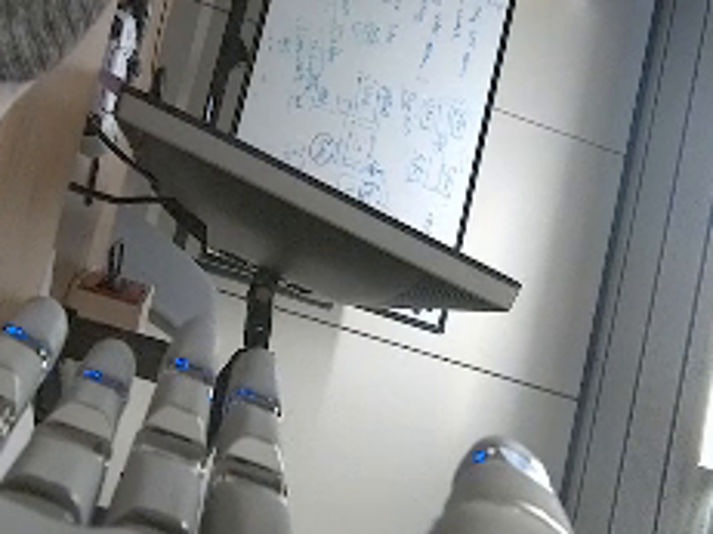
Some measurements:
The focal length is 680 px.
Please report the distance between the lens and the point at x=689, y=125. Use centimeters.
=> Roughly 228.1 cm from the viewpoint.
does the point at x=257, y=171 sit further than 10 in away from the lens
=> Yes
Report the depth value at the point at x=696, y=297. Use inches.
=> Estimated at 81.1 in.
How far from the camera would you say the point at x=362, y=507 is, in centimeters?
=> Looks like 221.8 cm.
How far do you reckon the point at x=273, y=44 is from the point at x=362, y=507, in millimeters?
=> They're about 1349 mm apart.
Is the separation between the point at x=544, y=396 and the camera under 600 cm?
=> Yes
